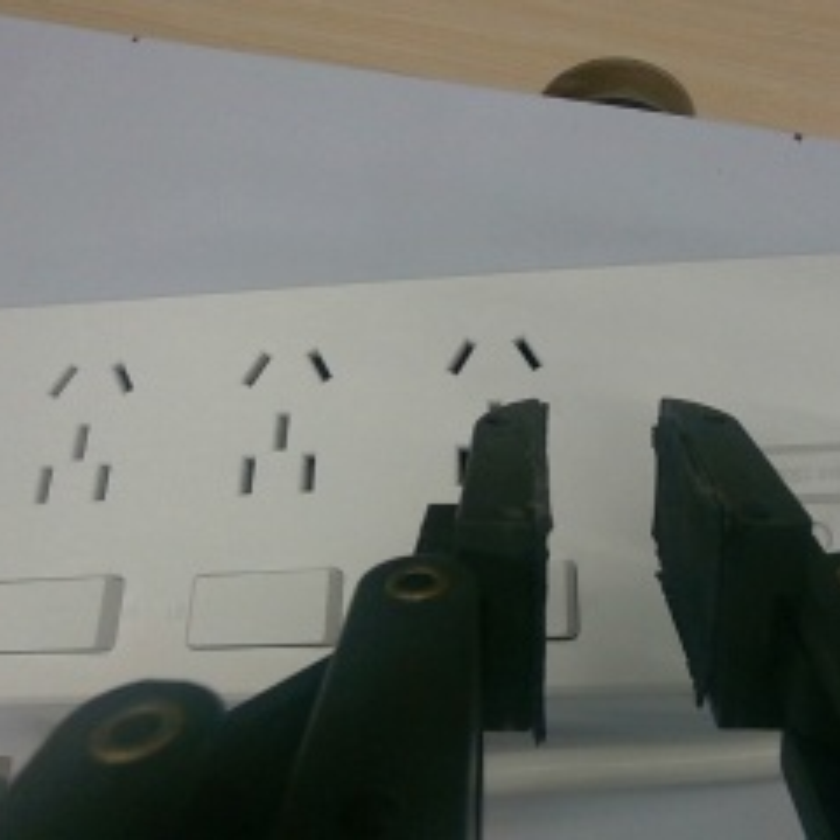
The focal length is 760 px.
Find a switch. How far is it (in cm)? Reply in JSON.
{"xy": [43, 614], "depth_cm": 14.6}
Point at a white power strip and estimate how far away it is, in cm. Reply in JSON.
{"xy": [155, 463], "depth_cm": 15.6}
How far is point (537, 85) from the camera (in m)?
0.24
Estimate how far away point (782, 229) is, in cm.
18.9
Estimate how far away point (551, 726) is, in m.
0.14
